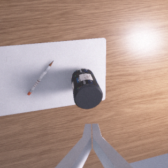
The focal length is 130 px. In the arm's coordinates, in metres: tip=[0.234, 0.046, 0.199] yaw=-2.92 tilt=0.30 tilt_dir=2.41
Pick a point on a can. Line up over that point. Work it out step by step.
Can: pixel (85, 89)
Where the gripper would land: (72, 53)
Error right in the picture ≈ 0.018 m
Error up in the picture ≈ -0.055 m
Picture right, in the arm's axes = (cos(yaw), sin(yaw)) = (cos(-2.92), sin(-2.92)) = (-0.976, -0.220)
Picture up, in the arm's axes = (-sin(yaw), cos(yaw)) = (0.220, -0.976)
Move = error right * picture right + error up * picture up = 0.018 * (-0.976, -0.220) + (-0.055) * (0.220, -0.976) = (-0.030, 0.050) m
Goal = tip + move = (0.234, 0.046) + (-0.030, 0.050) = (0.204, 0.096) m
Length of the move = sqrt((-0.030)^2 + 0.050^2) = 0.058 m
Already lined up (within 0.02 m)? 0.058 >= 0.02, so no
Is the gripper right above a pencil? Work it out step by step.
Pencil: pixel (39, 78)
Where the gripper would land: (72, 53)
Error right in the picture ≈ -0.103 m
Error up in the picture ≈ -0.065 m
Picture right, in the arm's axes = (cos(yaw), sin(yaw)) = (cos(-2.92), sin(-2.92)) = (-0.976, -0.220)
Picture up, in the arm's axes = (-sin(yaw), cos(yaw)) = (0.220, -0.976)
Move = error right * picture right + error up * picture up = -0.103 * (-0.976, -0.220) + (-0.065) * (0.220, -0.976) = (0.086, 0.086) m
Goal = tip + move = (0.234, 0.046) + (0.086, 0.086) = (0.320, 0.132) m
Length of the move = sqrt(0.086^2 + 0.086^2) = 0.122 m
Lined up (within 0.02 m)? 0.122 >= 0.02, so no
